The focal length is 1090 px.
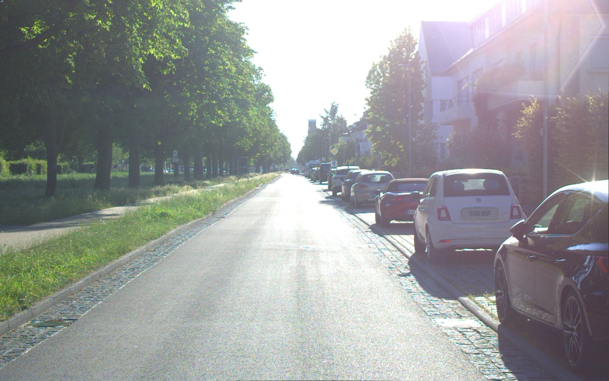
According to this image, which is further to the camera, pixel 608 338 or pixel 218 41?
pixel 218 41

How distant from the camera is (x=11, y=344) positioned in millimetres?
10181

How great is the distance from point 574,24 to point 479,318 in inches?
1225

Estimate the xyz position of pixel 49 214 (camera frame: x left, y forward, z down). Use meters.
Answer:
(6.59, 28.31, 0.73)

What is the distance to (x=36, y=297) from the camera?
40.2ft

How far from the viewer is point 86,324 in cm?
1142

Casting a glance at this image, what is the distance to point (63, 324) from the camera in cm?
1147

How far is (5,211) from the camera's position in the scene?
28919 mm

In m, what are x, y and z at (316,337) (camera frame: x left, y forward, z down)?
(-0.13, 10.15, 1.40)

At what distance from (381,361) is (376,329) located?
177 cm

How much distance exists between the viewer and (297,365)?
8597 mm

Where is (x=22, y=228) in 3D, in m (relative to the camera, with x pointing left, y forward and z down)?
(6.31, 24.47, 0.94)

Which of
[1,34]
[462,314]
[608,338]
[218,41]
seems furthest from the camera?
[218,41]

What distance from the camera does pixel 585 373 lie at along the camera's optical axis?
798 cm

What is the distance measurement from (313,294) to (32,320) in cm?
365

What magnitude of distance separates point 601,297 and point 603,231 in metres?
0.65

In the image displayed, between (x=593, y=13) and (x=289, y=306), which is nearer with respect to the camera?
(x=289, y=306)

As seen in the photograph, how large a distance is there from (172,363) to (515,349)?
3105 millimetres

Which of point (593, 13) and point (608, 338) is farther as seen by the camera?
point (593, 13)

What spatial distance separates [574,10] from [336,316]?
31068 millimetres

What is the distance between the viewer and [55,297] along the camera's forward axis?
12.8 m

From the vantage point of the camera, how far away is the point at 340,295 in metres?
13.4

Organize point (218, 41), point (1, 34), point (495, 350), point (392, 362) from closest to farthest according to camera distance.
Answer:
point (392, 362), point (495, 350), point (1, 34), point (218, 41)
